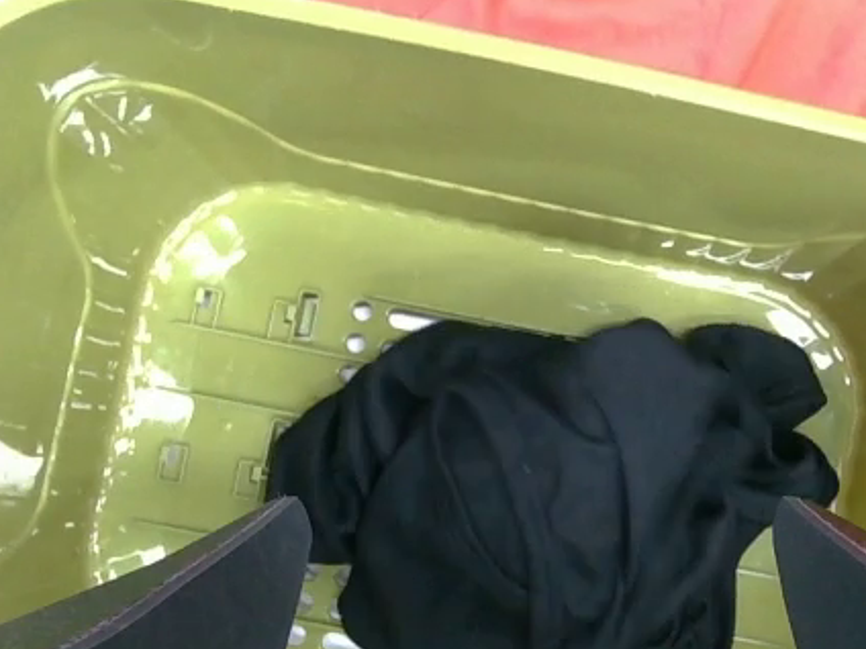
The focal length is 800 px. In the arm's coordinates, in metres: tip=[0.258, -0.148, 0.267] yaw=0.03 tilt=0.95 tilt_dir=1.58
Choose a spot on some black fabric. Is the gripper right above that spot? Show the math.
Black fabric: pixel (540, 503)
Where the gripper would land: (538, 494)
Gap right in the image: about 0.001 m
Gap up in the image: about -0.004 m
Image right, in the arm's axes = (cos(yaw), sin(yaw)) = (cos(0.03), sin(0.03)) = (1.000, 0.030)
Image up, in the arm's axes = (-sin(yaw), cos(yaw)) = (-0.030, 1.000)
Move = gap right * image right + gap up * image up = 0.001 * (1.000, 0.030) + (-0.004) * (-0.030, 1.000) = (0.001, -0.004) m
New position = tip + move = (0.258, -0.148) + (0.001, -0.004) = (0.259, -0.152) m
Distance to move = sqrt(0.001^2 + (-0.004)^2) = 0.004 m
Lined up (within 0.02 m)? 0.004 < 0.02, so yes
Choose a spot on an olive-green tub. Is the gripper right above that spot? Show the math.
Olive-green tub: pixel (178, 201)
Where the gripper would land: (538, 494)
Gap right in the image: about -0.163 m
Gap up in the image: about 0.132 m
Image right, in the arm's axes = (cos(yaw), sin(yaw)) = (cos(0.03), sin(0.03)) = (1.000, 0.030)
Image up, in the arm's axes = (-sin(yaw), cos(yaw)) = (-0.030, 1.000)
Move = gap right * image right + gap up * image up = -0.163 * (1.000, 0.030) + 0.132 * (-0.030, 1.000) = (-0.167, 0.127) m
New position = tip + move = (0.258, -0.148) + (-0.167, 0.127) = (0.091, -0.021) m
Distance to move = sqrt((-0.167)^2 + 0.127^2) = 0.210 m
Lined up (within 0.02 m)? 0.210 >= 0.02, so no
